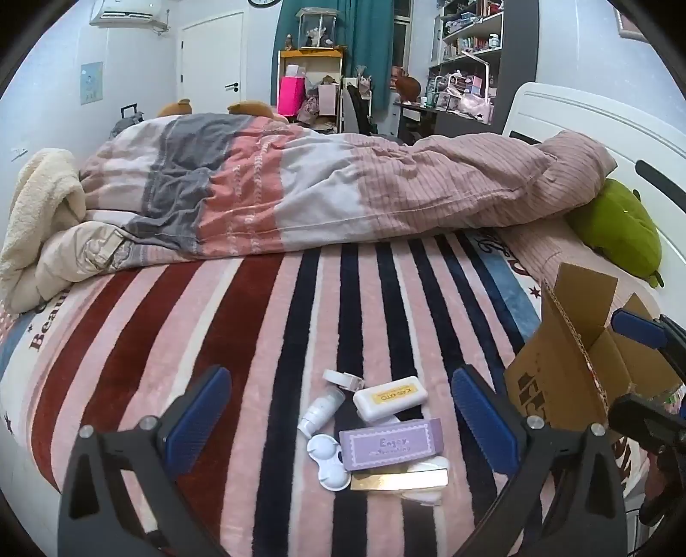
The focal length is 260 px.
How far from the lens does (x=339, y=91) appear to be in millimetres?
2001

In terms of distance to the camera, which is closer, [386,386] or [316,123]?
[386,386]

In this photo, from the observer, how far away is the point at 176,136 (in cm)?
45.1

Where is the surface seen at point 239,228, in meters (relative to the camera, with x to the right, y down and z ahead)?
(-0.187, -0.113, 0.447)

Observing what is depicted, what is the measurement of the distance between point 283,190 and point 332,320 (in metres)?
0.267

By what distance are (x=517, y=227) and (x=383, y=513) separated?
649 millimetres

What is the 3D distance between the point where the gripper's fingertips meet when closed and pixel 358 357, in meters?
0.199

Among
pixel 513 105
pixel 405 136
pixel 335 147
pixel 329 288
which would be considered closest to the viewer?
pixel 329 288

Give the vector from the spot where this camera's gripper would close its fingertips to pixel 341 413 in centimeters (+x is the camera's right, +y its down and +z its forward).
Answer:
(0.0, 10.0, 13.4)

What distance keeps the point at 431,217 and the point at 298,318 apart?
305 millimetres

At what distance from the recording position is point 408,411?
0.884 ft

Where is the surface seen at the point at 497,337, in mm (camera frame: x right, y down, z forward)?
(243, 74, 355)

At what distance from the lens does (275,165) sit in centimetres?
46.0

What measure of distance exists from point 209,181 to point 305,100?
2.281 meters

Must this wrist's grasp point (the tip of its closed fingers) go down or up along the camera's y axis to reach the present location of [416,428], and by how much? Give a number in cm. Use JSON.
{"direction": "down", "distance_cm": 9.8}

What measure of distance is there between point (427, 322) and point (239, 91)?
3.159m

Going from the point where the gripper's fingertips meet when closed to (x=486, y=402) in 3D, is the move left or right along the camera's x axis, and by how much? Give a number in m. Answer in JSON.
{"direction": "right", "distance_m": 0.053}

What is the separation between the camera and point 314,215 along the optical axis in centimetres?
46.0

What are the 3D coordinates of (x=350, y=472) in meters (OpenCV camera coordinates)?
(0.008, 0.173, 0.206)

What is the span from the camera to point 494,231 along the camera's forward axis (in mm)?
618

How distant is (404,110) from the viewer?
1.747 metres

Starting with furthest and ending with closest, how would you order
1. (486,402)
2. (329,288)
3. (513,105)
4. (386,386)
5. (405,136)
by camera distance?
1. (405,136)
2. (513,105)
3. (329,288)
4. (386,386)
5. (486,402)

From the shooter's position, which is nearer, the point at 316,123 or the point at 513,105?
the point at 513,105

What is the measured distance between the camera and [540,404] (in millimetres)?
204

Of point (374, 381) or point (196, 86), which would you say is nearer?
point (374, 381)

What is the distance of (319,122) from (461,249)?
7.725 feet

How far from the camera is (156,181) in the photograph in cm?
43.8
